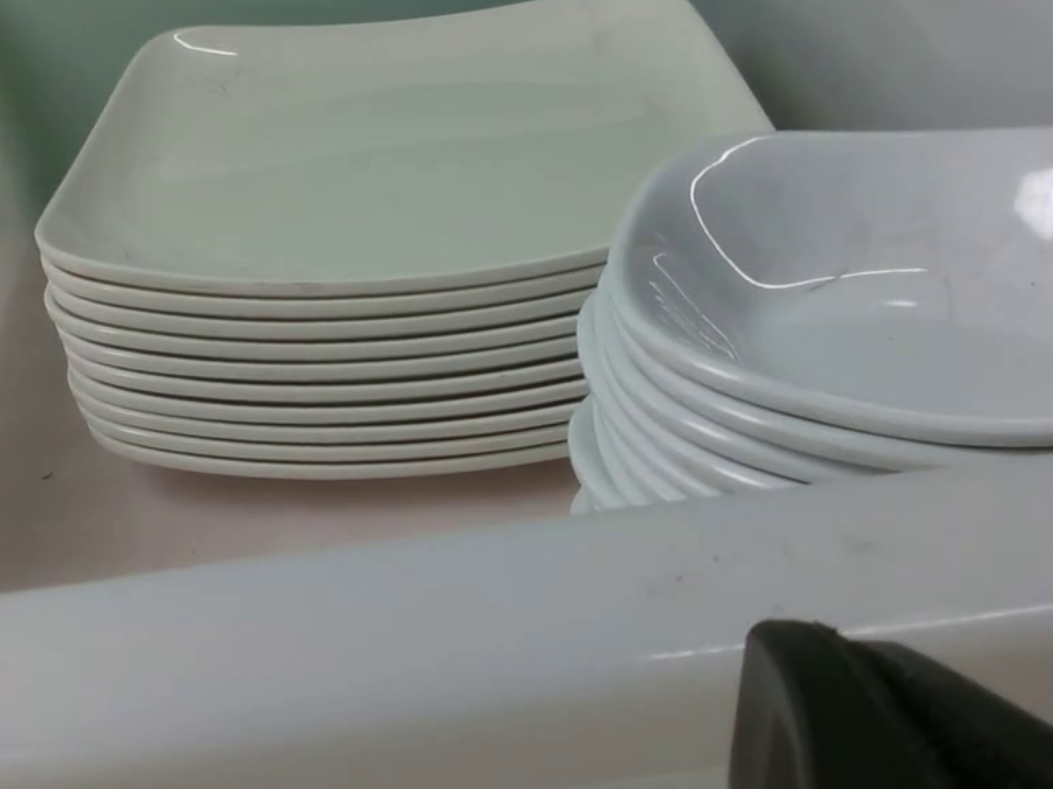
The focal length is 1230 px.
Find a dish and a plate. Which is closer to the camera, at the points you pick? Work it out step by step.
Dish: at (933, 312), depth ≈ 26.5 cm
Plate: at (300, 148), depth ≈ 47.7 cm
Comparison: 26.5 < 47.7
Answer: dish
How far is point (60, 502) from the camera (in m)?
0.407
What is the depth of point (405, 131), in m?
0.481
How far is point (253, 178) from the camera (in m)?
0.458
